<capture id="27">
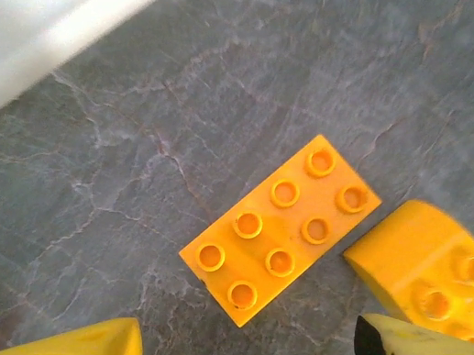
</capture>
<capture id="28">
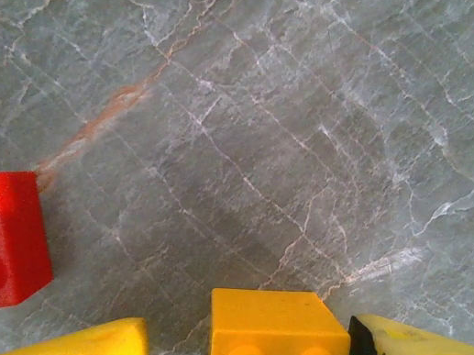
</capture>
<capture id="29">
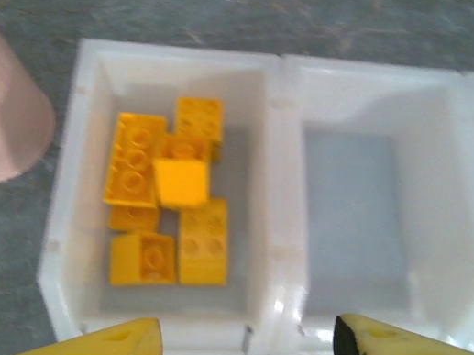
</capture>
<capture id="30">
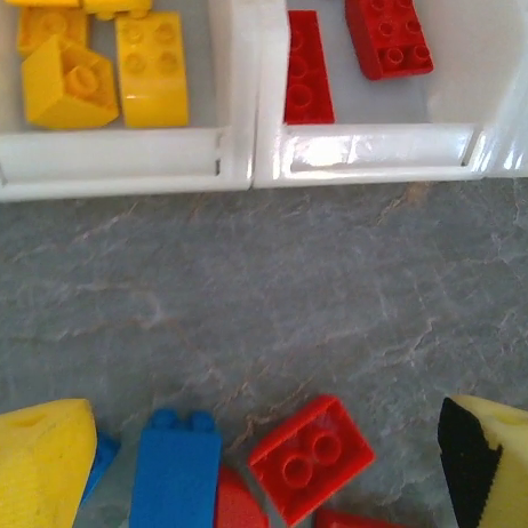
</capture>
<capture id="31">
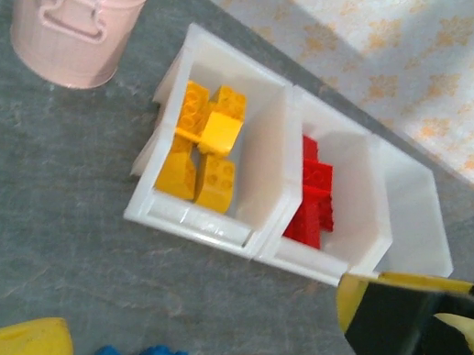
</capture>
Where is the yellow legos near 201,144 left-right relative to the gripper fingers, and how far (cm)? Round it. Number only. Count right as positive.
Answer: -4
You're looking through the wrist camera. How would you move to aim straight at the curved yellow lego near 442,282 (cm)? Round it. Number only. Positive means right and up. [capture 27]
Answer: (+6, +0)
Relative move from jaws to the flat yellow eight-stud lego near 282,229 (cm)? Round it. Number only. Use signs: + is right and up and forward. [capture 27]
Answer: (+1, +1, +3)
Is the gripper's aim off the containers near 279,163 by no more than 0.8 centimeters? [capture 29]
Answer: Nope
